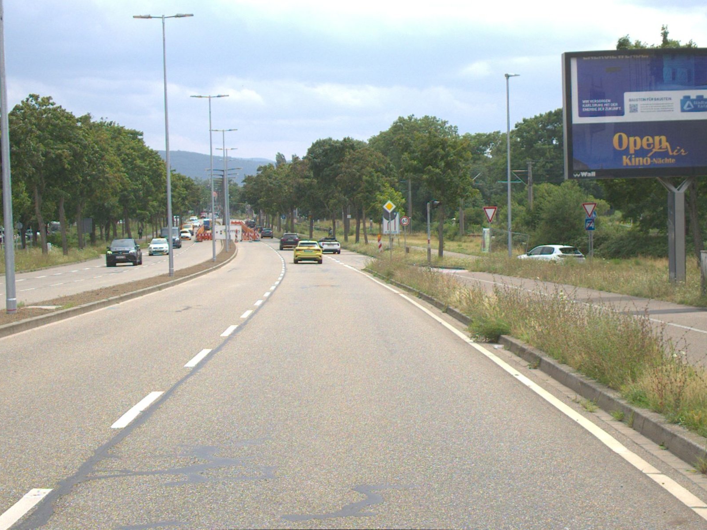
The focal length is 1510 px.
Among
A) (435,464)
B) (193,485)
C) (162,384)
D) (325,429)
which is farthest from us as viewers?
(162,384)

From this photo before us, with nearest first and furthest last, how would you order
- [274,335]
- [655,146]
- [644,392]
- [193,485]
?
1. [193,485]
2. [644,392]
3. [274,335]
4. [655,146]

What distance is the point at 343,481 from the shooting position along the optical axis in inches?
367

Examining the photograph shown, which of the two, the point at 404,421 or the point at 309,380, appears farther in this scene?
the point at 309,380

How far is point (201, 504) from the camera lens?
8549 mm

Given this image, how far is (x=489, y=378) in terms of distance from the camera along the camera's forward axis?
16.3m

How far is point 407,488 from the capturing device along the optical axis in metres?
9.26

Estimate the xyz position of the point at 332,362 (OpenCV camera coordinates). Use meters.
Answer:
(-0.26, 1.16, 18.05)

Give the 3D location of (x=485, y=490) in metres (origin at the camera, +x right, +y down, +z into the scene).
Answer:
(0.79, 1.34, 9.11)

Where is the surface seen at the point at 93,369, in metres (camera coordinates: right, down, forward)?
(-2.93, 1.17, 17.01)

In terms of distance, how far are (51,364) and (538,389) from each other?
5875 millimetres

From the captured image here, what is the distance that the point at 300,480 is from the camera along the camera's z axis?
9.48 m

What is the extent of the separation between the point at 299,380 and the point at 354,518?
7763mm

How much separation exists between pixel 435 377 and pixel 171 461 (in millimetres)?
6557

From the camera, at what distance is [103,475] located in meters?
9.48

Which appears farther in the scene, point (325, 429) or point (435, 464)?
point (325, 429)

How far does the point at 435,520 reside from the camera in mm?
8169

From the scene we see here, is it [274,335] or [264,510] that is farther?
[274,335]

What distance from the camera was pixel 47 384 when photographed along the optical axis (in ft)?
50.2

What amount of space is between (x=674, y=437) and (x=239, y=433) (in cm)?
326

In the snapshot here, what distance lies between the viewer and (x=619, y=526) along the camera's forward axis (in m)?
8.09

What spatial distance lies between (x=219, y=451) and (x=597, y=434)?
306 cm

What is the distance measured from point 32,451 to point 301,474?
80.9 inches
